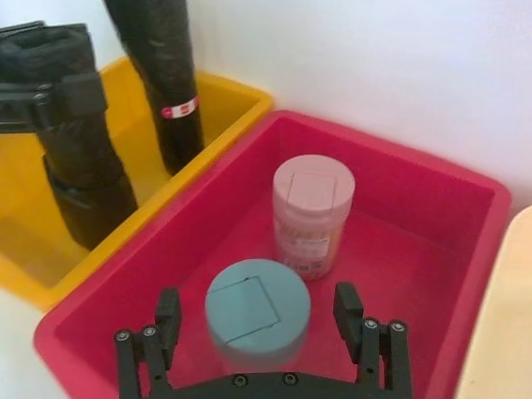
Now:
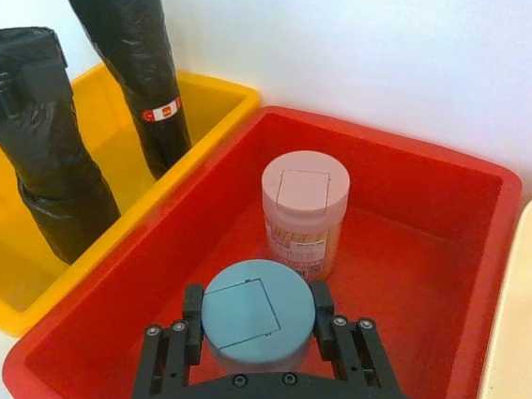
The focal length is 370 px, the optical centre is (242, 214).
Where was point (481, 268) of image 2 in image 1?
[469, 272]
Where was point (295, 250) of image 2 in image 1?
[300, 246]
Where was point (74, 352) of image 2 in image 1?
[94, 328]
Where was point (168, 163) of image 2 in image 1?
[182, 159]
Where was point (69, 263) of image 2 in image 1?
[90, 248]
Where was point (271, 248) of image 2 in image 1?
[278, 243]
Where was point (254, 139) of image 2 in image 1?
[266, 140]
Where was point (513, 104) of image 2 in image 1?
[509, 124]
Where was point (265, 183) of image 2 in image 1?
[276, 183]
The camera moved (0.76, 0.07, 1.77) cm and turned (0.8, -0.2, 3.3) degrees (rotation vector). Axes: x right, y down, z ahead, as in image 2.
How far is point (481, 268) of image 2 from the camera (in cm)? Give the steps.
Match in image 1: (469, 272)
Lens distortion: small
With the camera's turn undone = (469, 272) rotated by (-0.8, 0.2, -3.3) degrees = (474, 264)
Shift in x = 474 - 481 = -7 px, too small to triangulate
Depth ~ 17.6 cm
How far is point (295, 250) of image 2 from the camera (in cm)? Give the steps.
Match in image 1: (300, 246)
Lens distortion: small
With the camera's turn undone = (300, 246) rotated by (-0.8, 0.2, -3.3) degrees = (303, 248)
Shift in x = 303 - 295 = 8 px, too small to triangulate
Depth ~ 22.1 cm
